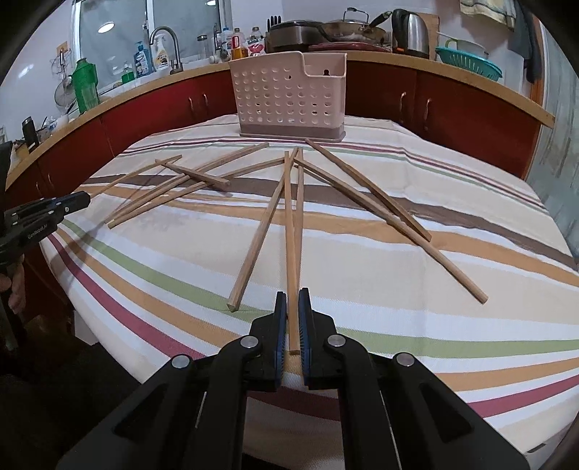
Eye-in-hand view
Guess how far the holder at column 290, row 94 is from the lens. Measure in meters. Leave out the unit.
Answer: 0.273
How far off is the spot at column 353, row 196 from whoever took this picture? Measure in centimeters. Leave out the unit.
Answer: 20.3
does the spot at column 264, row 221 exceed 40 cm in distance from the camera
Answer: no
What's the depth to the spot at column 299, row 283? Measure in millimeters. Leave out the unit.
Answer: 141
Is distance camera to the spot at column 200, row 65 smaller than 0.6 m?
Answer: no
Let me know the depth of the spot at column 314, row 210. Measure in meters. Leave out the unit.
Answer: 0.191
